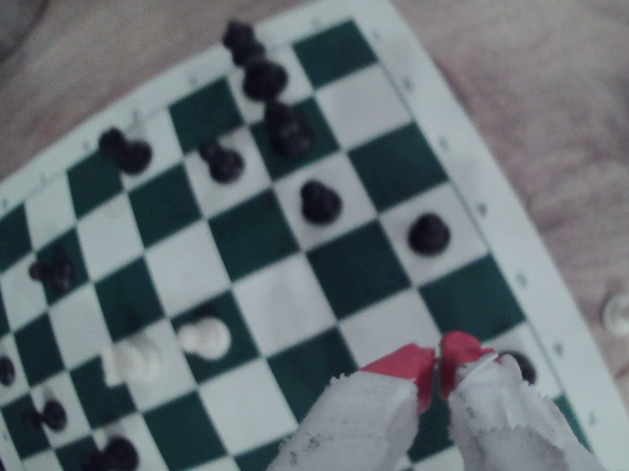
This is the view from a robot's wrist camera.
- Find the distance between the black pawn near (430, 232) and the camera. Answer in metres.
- The black pawn near (430, 232) appears at a camera distance of 0.229 m.
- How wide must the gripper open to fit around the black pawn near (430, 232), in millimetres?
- Width-wise, the black pawn near (430, 232) comes in at 17 mm.
